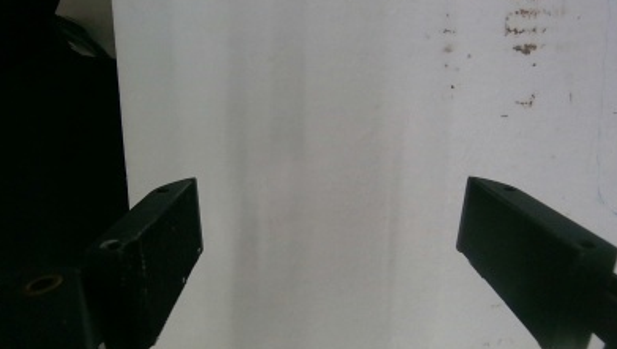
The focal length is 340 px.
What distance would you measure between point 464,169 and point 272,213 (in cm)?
12.4

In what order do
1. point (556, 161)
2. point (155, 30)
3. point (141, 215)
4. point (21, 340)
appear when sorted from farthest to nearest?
1. point (556, 161)
2. point (155, 30)
3. point (141, 215)
4. point (21, 340)

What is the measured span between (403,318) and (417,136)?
0.378 feet

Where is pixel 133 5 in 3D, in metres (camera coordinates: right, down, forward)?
(-0.087, -0.084, 0.168)

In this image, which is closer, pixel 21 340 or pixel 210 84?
pixel 21 340

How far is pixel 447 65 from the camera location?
20.8 centimetres

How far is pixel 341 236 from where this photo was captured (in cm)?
20.4

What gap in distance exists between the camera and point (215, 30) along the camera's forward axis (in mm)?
177

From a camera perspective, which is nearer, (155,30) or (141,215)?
(141,215)

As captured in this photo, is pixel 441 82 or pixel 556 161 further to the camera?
pixel 556 161

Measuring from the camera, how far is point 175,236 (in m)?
0.084

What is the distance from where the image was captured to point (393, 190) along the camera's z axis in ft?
0.684

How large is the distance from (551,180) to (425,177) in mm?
94

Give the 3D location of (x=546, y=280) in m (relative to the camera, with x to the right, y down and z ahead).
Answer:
(0.049, 0.022, 0.072)

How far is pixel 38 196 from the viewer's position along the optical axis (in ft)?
0.810

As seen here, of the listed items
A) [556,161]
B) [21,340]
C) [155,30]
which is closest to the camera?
[21,340]

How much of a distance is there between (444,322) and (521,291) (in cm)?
16.8

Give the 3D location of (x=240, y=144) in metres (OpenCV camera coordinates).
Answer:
(-0.037, -0.016, 0.186)

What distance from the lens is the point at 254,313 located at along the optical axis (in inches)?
7.78

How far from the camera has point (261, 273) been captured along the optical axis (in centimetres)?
19.6

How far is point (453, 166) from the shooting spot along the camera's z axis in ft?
0.707

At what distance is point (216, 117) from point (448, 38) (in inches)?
5.65
